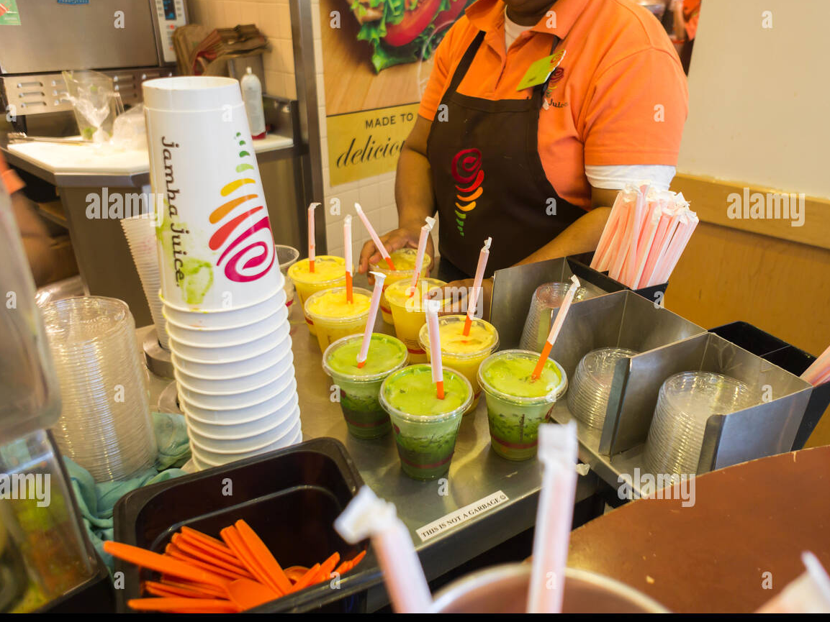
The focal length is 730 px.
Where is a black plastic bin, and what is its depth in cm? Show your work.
Position in the image: (268, 508)
Opposite edges: (113, 512), (363, 543)
Size in pixels = sqrt((363 - 113)^2 + (543 - 512)^2) = 252 px
True size: about 20.0 cm
Distance from the camera = focal length * true size / size in pixels = 730 * 20.0 / 252 = 57.9 cm
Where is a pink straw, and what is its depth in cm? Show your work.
Position in the image: (553, 518)
Opposite edges: (544, 613), (561, 426)
Size in pixels = sqrt((561 - 544)^2 + (613 - 426)^2) = 188 px
True size: about 7.1 cm
Distance from the camera = focal length * true size / size in pixels = 730 * 7.1 / 188 = 27.6 cm
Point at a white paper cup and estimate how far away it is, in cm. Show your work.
Position in the image: (207, 196)
Opposite edges: (187, 76), (226, 310)
Size in pixels = sqrt((226 - 187)^2 + (310 - 76)^2) = 237 px
True size: about 17.3 cm
Distance from the camera = focal length * true size / size in pixels = 730 * 17.3 / 237 = 53.3 cm
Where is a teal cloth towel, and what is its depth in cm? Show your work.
Position in the image: (113, 491)
Opposite edges: (85, 521), (186, 428)
Size in pixels = sqrt((186 - 85)^2 + (521 - 428)^2) = 137 px
True size: about 11.7 cm
Distance from the camera = focal length * true size / size in pixels = 730 * 11.7 / 137 = 62.3 cm
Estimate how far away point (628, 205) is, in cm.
76.1
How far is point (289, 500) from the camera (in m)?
0.591
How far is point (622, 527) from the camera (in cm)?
42.2
